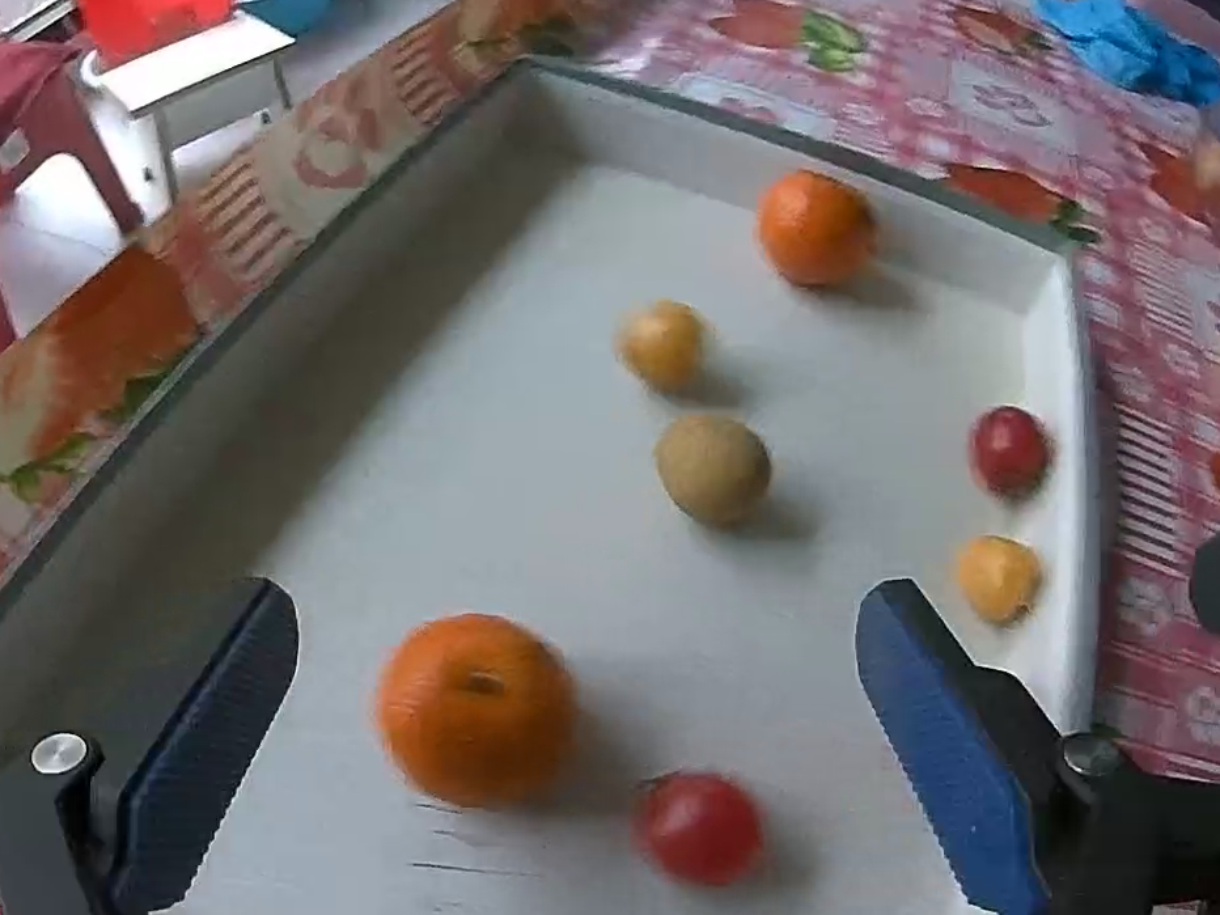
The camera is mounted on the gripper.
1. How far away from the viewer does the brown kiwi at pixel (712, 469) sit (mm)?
180 mm
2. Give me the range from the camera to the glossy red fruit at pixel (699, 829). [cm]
12.5 cm
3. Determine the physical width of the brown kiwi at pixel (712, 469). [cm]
2.8 cm
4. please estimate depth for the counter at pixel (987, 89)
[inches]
15.0 in
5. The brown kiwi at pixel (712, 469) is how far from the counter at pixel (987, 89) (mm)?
330 mm
